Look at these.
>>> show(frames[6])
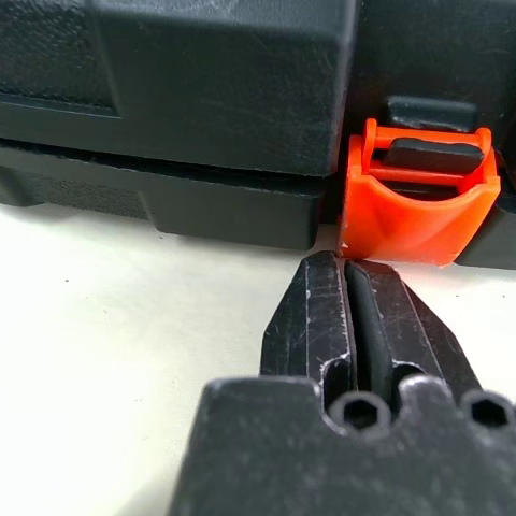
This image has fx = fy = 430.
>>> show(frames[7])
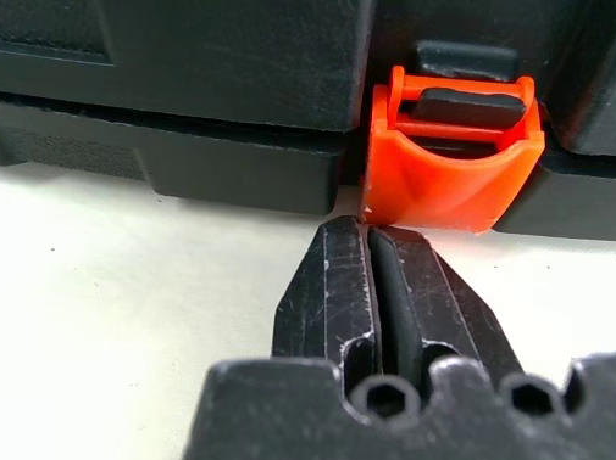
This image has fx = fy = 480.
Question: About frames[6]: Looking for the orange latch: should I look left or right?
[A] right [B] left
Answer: A

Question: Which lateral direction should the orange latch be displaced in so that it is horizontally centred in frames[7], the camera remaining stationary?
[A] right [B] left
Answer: B

